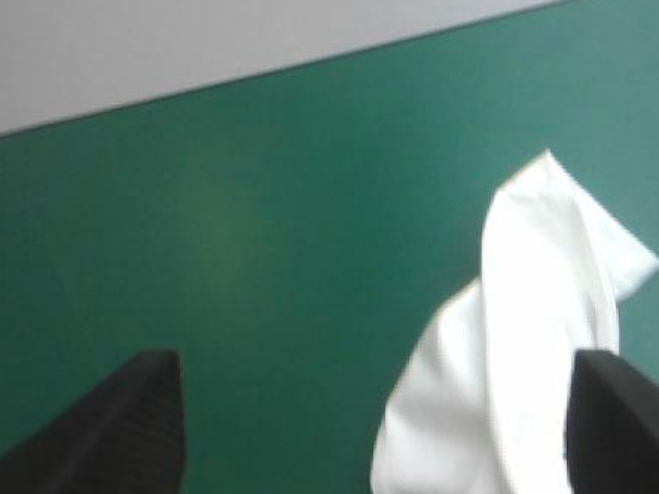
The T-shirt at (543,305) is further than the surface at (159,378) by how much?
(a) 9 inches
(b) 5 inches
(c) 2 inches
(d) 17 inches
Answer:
a
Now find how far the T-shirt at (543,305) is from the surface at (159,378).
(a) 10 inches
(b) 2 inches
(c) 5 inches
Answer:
a
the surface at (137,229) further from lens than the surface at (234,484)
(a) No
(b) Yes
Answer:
b
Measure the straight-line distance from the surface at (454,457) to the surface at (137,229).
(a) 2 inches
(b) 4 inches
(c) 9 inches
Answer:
c
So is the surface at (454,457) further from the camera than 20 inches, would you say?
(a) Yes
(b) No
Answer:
b
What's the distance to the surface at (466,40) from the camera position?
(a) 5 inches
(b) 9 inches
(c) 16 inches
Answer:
c
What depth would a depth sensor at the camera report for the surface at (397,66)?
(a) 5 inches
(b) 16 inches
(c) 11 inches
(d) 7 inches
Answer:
b
